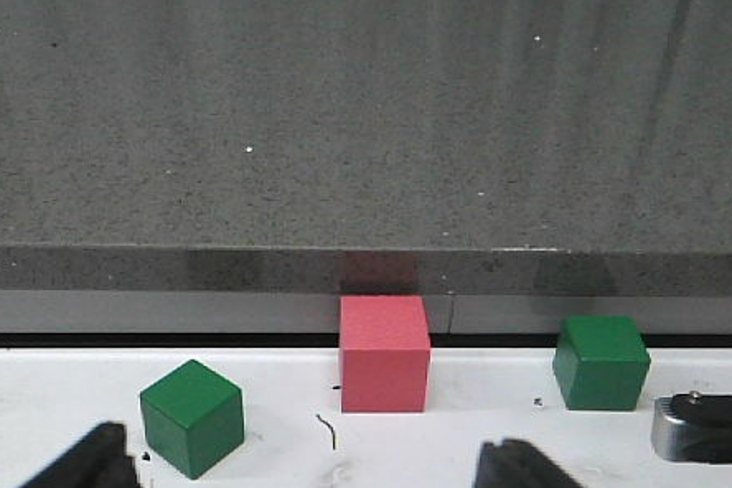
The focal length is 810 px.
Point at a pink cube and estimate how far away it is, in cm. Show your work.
Pixel: (383, 345)
Edge pixels: (384, 295), (384, 411)
Size in pixels = 411 - 295 = 116 px
Physical size ≈ 8.2 cm
Depth = focal length * physical size / size in pixels = 810 * 8.2 / 116 = 57.3 cm
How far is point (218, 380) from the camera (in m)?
0.53
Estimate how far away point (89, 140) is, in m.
0.70
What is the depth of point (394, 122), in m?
0.73
